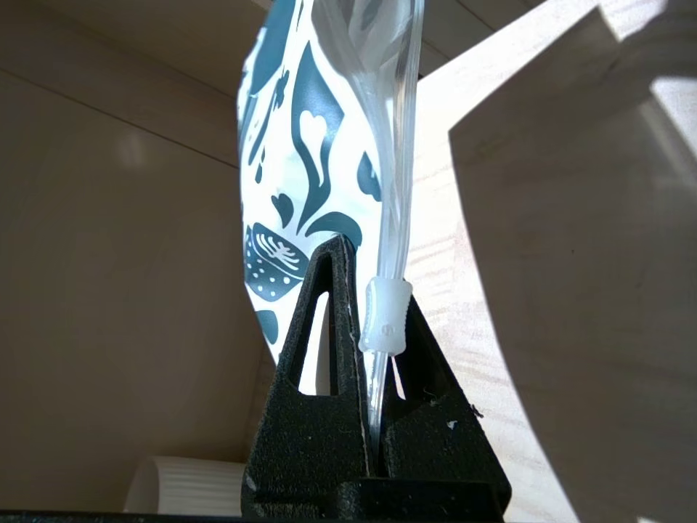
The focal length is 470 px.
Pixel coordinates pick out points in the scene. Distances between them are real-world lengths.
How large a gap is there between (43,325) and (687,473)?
16.31 inches

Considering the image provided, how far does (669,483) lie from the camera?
0.18 m

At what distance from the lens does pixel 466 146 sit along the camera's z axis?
0.31 metres

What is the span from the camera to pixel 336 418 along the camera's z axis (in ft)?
0.26

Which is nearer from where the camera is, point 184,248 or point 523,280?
point 523,280

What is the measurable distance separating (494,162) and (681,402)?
0.508ft

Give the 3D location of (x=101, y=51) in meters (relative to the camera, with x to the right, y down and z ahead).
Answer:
(-0.211, -0.179, 0.387)

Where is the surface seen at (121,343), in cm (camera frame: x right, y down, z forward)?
(-19.8, 7.2, 39.5)

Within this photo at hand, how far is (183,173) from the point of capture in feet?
1.42

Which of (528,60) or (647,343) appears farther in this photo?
(528,60)

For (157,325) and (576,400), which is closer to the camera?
(576,400)

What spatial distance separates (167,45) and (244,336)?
0.27m

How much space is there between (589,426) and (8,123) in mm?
442

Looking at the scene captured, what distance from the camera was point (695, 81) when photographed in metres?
0.23

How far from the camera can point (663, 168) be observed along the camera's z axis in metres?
0.22

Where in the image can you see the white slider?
(385, 316)

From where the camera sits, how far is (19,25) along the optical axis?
362 millimetres

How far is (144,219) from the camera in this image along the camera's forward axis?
412 millimetres
